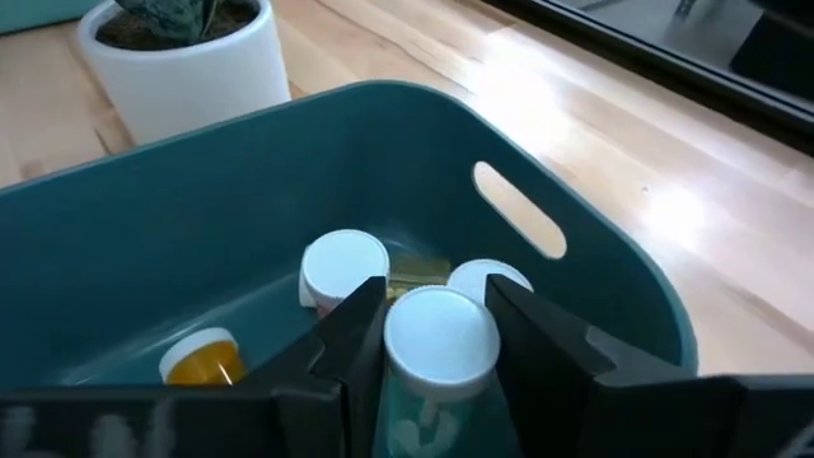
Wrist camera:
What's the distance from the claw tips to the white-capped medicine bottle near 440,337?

The white-capped medicine bottle near 440,337 is 0.022 metres away.

